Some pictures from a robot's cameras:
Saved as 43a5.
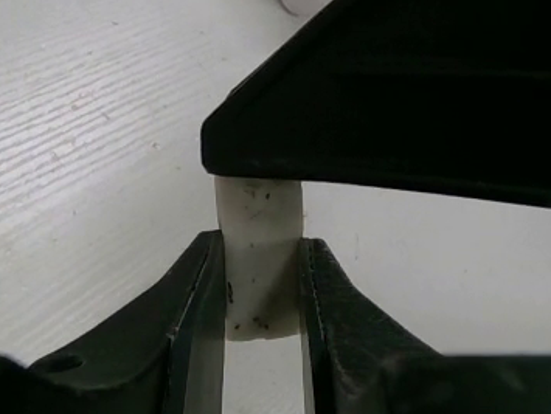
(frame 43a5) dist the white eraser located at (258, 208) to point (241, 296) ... 22 mm
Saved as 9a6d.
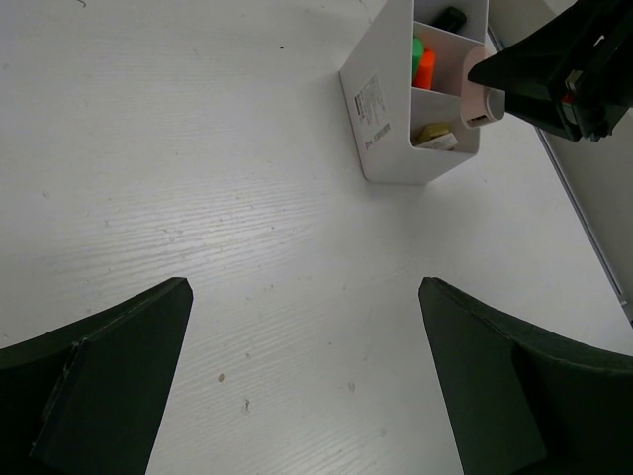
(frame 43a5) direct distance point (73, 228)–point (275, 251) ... 134 mm
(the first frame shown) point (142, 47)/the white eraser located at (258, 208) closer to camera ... The white eraser located at (258, 208)
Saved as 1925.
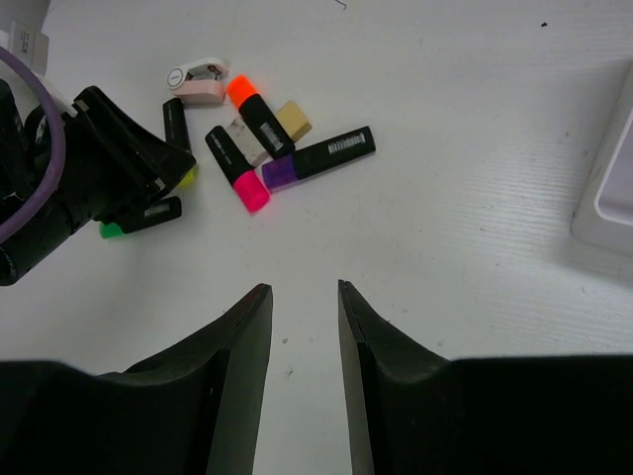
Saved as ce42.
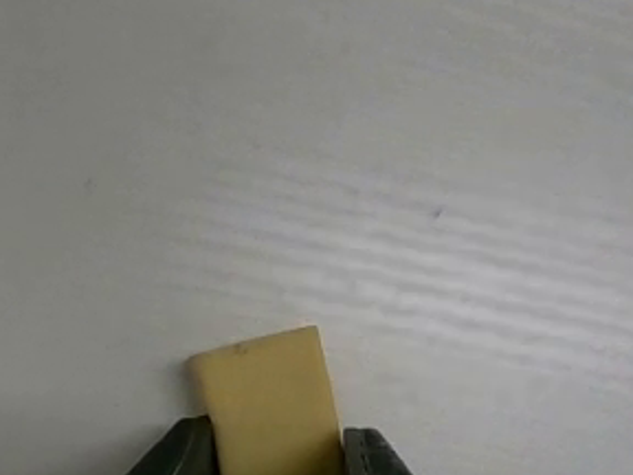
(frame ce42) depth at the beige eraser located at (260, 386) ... 144 mm
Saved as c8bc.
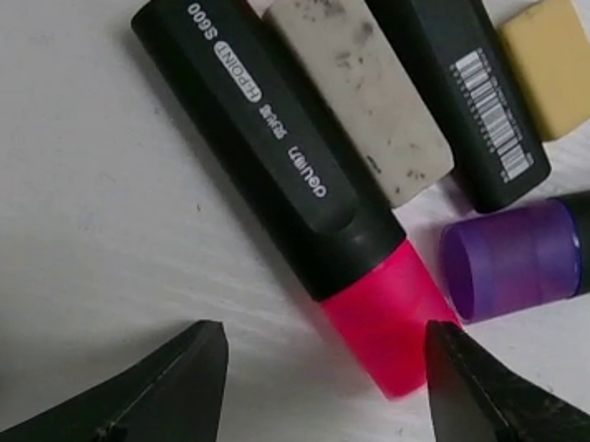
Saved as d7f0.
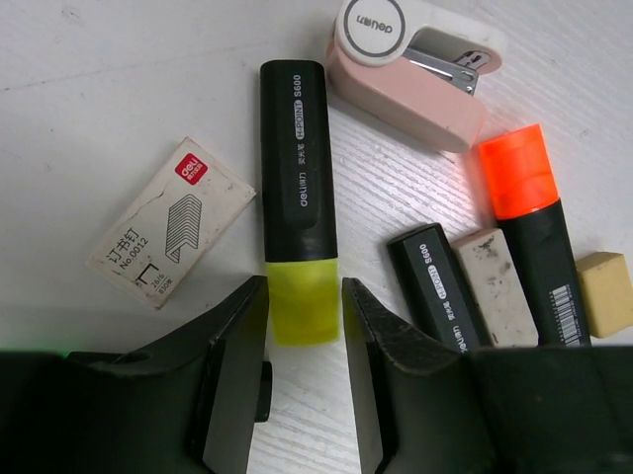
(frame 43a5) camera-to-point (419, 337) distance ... 322 mm
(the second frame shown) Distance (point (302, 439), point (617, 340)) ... 481 mm
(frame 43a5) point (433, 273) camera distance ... 340 mm
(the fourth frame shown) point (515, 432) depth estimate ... 161 mm
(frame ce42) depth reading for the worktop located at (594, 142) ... 174 mm
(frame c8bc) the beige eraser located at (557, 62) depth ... 160 mm
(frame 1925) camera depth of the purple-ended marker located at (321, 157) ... 340 mm
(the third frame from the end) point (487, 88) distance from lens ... 172 mm
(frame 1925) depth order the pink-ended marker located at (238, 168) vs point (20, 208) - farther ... The pink-ended marker located at (238, 168)
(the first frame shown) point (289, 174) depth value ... 132 mm
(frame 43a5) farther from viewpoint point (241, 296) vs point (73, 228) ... Point (73, 228)
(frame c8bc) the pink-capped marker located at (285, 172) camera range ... 142 mm
